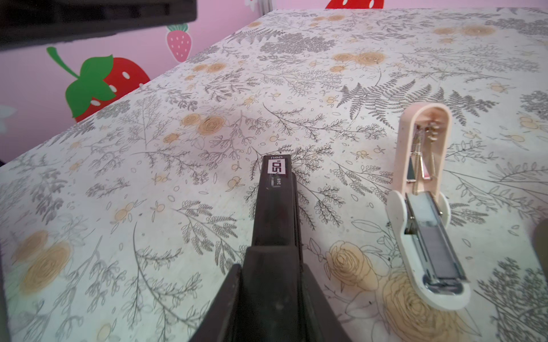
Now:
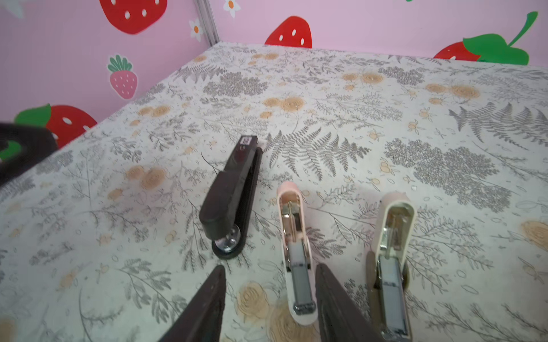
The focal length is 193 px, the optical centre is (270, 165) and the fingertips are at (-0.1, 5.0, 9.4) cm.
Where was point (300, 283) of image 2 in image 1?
[432, 248]
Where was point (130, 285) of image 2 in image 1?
[188, 228]
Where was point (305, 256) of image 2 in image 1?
[435, 213]
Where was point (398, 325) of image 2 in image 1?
out of view
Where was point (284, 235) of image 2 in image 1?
[405, 183]
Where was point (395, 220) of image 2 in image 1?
out of view
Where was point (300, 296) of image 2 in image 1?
[437, 266]
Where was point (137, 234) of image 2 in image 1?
[195, 176]
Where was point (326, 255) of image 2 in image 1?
[457, 222]
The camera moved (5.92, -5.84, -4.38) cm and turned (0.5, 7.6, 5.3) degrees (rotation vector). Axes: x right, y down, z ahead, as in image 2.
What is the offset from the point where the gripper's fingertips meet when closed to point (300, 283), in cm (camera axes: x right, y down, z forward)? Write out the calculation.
In image 1: (432, 248)
Lens distortion: small
Without the rotation = (432, 248) rotated by (-0.5, -7.6, -5.3) degrees = (399, 229)
Disparity in x = 399 - 300 = 99 px
Pixels from centre = 399 - 270 = 129 px
Depth = (focal length · move right - pixels from centre · move ahead) / disparity = (193 · 5.92 - 129 · (-4.38)) / 99 = (1142.56 - (-565.02)) / 99 = 1707.58 / 99 = 17.2 cm
Right of the camera ≈ 2.7 cm
Down from the camera ≈ 9.9 cm
From the fingertips = (right, down, depth) - fingertips = (2.7, 9.9, 17.2) - (-0.1, 5.0, 9.4) = (2.8, 4.9, 7.8) cm
Would closing now pinch that exact spot? no
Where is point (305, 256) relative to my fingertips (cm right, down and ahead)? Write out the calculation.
In image 1: (435, 213)
Lens distortion: small
Without the rotation = (435, 213) rotated by (-0.5, -7.6, -5.3) degrees = (399, 197)
Disparity in x = 399 - 305 = 94 px
Pixels from centre = 399 - 270 = 129 px
Depth = (focal length · move right - pixels from centre · move ahead) / disparity = (193 · 5.92 - 129 · (-4.38)) / 94 = (1142.56 - (-565.02)) / 94 = 1707.58 / 94 = 18.2 cm
Right of the camera ≈ 3.3 cm
Down from the camera ≈ 8.0 cm
From the fingertips = (right, down, depth) - fingertips = (3.3, 8.0, 18.2) - (-0.1, 5.0, 9.4) = (3.4, 3.0, 8.8) cm
Would closing now pinch that exact spot? no
